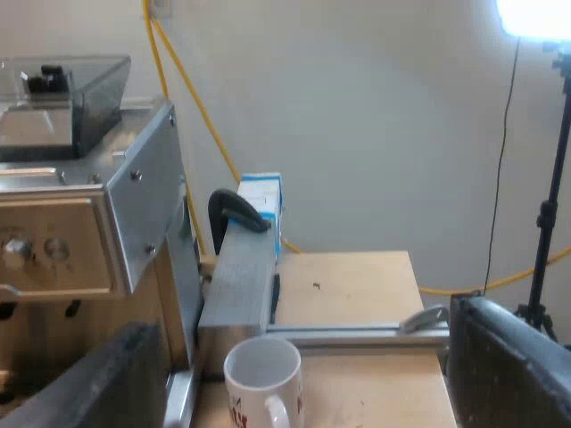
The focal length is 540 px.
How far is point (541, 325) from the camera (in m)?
1.288
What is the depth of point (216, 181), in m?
1.284
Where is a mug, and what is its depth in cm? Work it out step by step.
Pixel: (263, 379)
Edges: (225, 384), (301, 380)
Apparent span = √((301 − 225)² + (384 − 380)²) = 76 px
Actual span ≈ 7.9 cm
Depth = focal length × actual span / apparent span = 540 × 7.9 / 76 = 56.1 cm
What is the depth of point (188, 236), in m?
0.654
